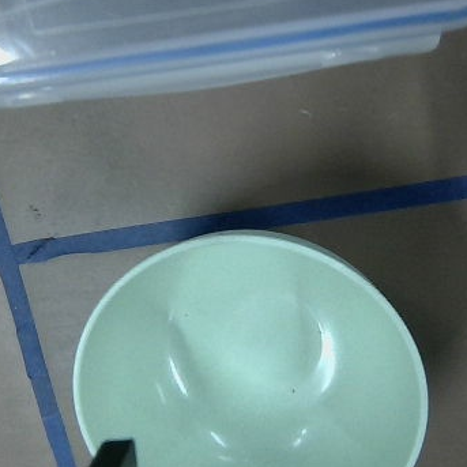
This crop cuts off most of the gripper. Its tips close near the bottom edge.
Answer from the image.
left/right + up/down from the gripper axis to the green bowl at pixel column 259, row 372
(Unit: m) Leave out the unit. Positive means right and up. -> [-0.022, -0.027]
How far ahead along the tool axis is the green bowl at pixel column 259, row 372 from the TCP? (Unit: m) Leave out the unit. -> 0.133
